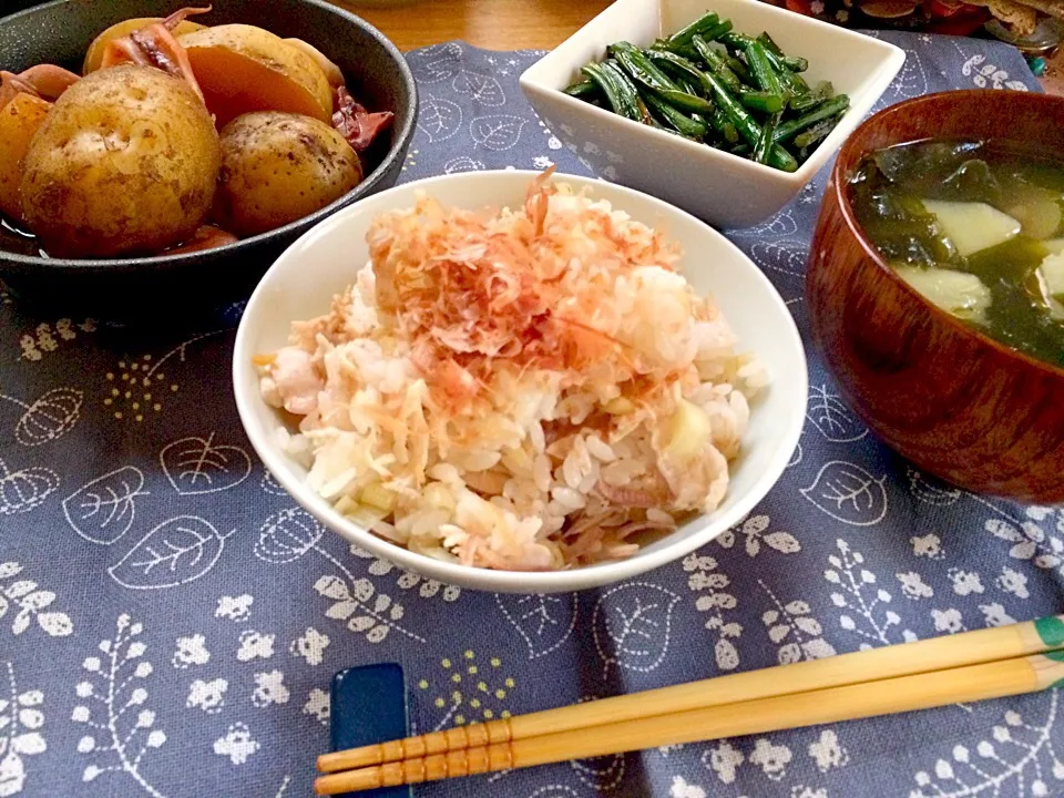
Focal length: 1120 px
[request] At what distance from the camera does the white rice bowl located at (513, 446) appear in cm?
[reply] 23.3 cm
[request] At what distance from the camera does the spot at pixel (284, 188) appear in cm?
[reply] 28.8 cm
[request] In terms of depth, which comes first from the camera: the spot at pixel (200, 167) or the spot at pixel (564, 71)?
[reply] The spot at pixel (200, 167)
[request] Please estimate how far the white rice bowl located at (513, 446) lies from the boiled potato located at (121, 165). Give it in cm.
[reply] 12.0 cm
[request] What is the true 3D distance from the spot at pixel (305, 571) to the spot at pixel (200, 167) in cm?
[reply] 10.6 cm
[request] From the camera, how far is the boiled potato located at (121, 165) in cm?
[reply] 26.8 cm
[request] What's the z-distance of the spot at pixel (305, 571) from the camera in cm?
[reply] 25.8 cm
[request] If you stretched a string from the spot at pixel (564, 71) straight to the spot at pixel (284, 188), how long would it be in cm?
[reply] 11.3 cm
